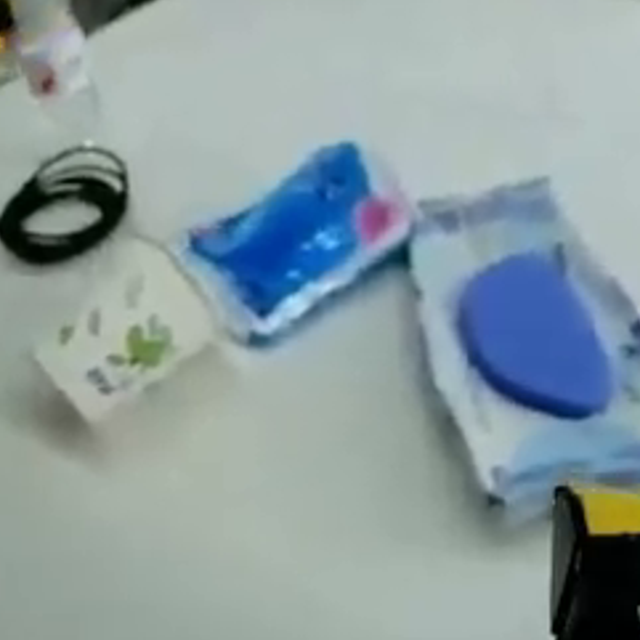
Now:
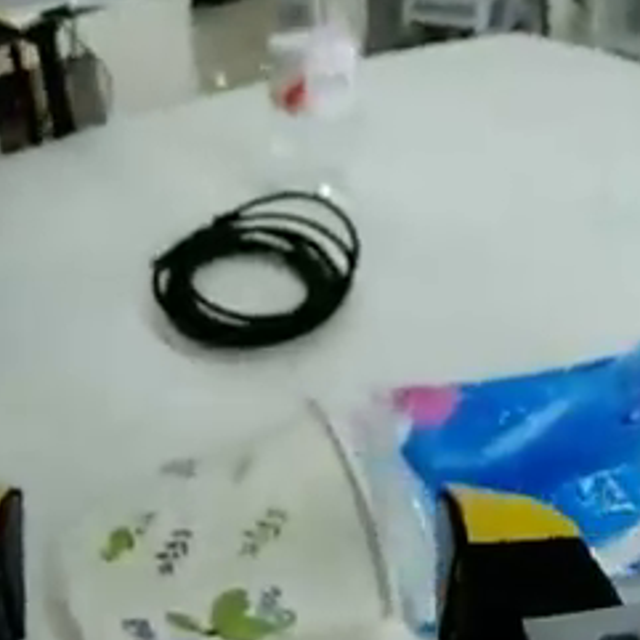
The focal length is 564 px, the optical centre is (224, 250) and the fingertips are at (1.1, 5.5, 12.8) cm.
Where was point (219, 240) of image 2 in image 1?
[31, 198]
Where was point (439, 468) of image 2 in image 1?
[218, 254]
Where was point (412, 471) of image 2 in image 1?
[207, 258]
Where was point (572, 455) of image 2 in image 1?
[296, 229]
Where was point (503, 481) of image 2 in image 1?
[258, 255]
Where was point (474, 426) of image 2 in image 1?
[233, 237]
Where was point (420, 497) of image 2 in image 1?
[217, 270]
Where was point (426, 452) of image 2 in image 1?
[209, 248]
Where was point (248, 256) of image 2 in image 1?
[54, 202]
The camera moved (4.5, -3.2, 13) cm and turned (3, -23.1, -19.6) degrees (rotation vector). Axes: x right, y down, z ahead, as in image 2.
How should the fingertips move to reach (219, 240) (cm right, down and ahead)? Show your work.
In image 1: (31, 198)
Lens distortion: too large to triangulate
Estimated depth ≈ 33.1 cm
Right of the camera = (x - centre x) × depth / focal length = (219 - 224) × 33.1 / 564 = -0.3 cm
Down from the camera = (y - centre y) × depth / focal length = (240 - 250) × 33.1 / 564 = -0.6 cm
Offset = (right, down, depth) - fingertips = (-0.3, -0.6, 33.1) - (1.1, 5.5, 12.8) = (-1.4, -6.1, 20.3) cm
Between the fingers? no
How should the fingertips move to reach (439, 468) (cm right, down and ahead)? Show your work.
In image 1: (218, 254)
Lens distortion: too large to triangulate
Estimated depth ≈ 15.5 cm
Right of the camera ≈ 6.6 cm
Down from the camera ≈ 6.7 cm
Offset = (right, down, depth) - fingertips = (6.6, 6.7, 15.5) - (1.1, 5.5, 12.8) = (5.5, 1.2, 2.7) cm
Between the fingers? no
